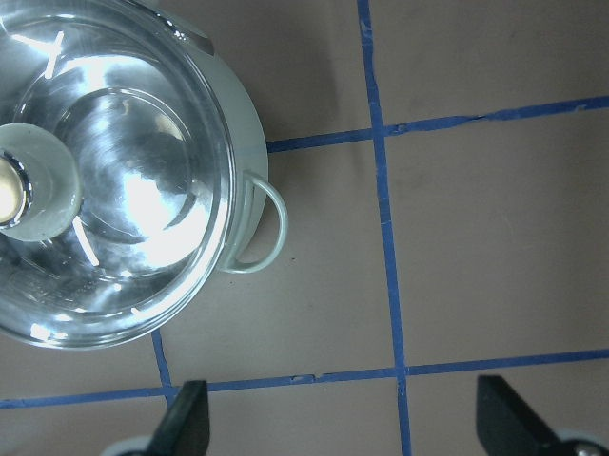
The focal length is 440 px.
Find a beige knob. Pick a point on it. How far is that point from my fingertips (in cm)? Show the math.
Where the fingertips would meet: pixel (340, 390), depth ~ 16.0 cm
Beige knob: pixel (11, 184), depth ~ 22.9 cm
Ahead = object depth - fingertip depth = 22.9 - 16.0 = 6.9 cm
Right of the fingertips ~ -16.7 cm
Down from the fingertips ~ -8.1 cm
Straight-line distance = sqrt(ahead**2 + right**2 + down**2) = sqrt(6.9**2 + (-16.7)**2 + (-8.1)**2) = 19.8 cm
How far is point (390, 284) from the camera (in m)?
0.426
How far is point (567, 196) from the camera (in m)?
0.398
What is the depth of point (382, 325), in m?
0.434
